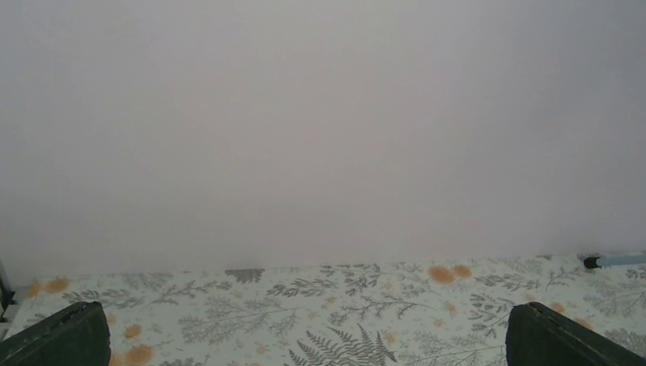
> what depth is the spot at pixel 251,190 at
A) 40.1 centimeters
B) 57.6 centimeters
B
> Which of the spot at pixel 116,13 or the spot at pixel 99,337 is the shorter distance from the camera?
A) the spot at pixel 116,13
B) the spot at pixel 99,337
B
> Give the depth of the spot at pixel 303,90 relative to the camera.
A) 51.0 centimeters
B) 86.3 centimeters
A
